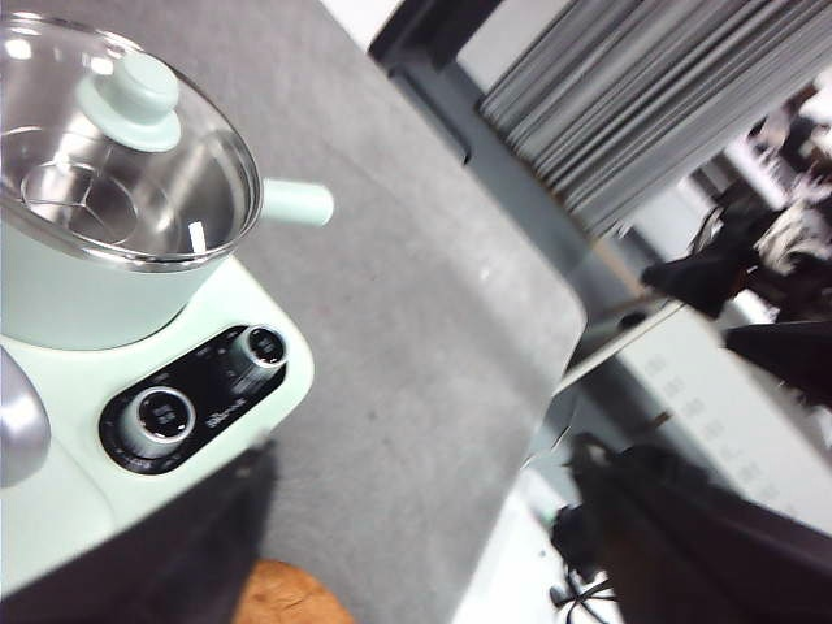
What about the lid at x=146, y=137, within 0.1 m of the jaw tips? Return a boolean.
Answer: false
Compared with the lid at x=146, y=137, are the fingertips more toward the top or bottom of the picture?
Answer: bottom
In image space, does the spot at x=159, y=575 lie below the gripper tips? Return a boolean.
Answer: true
